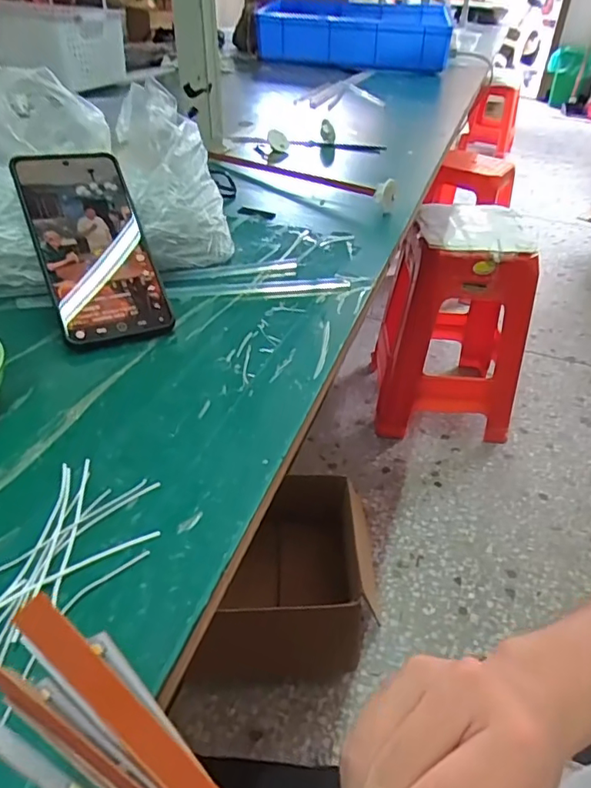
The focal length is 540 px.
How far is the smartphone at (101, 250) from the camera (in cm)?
40.8
